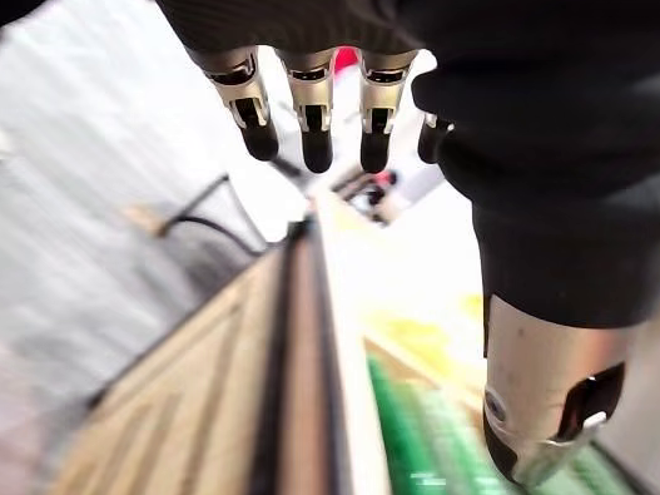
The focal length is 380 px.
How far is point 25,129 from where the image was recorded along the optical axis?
3.955 ft

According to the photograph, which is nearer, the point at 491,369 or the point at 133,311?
the point at 491,369

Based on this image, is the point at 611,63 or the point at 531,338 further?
the point at 531,338

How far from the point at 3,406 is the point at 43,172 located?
0.707m

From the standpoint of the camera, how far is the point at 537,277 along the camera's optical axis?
73 mm

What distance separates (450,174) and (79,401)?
3.168 ft

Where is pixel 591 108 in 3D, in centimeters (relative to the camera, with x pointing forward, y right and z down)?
(5.0, 3.5, -1.9)

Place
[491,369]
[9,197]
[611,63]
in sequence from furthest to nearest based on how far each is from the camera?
[9,197]
[491,369]
[611,63]

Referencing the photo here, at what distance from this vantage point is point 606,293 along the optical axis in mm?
69

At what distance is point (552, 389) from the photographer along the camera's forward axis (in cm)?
8.6

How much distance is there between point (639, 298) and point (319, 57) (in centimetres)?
10.2

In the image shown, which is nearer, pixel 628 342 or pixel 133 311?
pixel 628 342

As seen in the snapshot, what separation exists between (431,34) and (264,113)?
0.104 meters

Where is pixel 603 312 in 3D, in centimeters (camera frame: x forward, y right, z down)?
(7.1, 5.4, 1.3)

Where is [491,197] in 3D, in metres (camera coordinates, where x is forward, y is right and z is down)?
(0.068, 0.030, -0.009)

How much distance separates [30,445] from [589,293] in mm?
920

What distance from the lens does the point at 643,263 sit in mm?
64

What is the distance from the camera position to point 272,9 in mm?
77

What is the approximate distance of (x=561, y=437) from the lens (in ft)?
0.306

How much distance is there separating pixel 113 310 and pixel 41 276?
0.557 feet

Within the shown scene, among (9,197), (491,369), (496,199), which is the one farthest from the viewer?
(9,197)

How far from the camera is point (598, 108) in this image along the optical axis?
4.9 centimetres

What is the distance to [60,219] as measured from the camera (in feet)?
3.582
